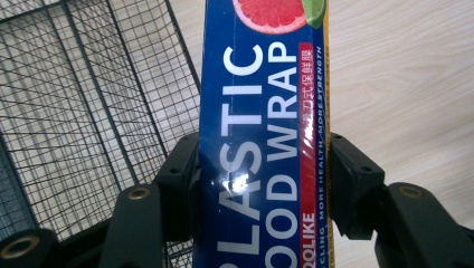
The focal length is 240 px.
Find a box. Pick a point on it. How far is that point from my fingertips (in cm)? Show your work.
Where the fingertips would meet: at (257, 150), depth ~ 11.4 cm
Box: at (265, 226), depth ~ 8.0 cm
Forward = object depth - fingertip depth = 8.0 - 11.4 = -3.4 cm
Right of the fingertips ~ 0.0 cm
Down from the fingertips ~ 2.3 cm
Total distance = sqrt(forward**2 + right**2 + down**2) = sqrt((-3.4)**2 + 0.0**2 + 2.3**2) = 4.1 cm
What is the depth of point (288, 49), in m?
0.087
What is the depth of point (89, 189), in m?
0.325
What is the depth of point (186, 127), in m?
0.329
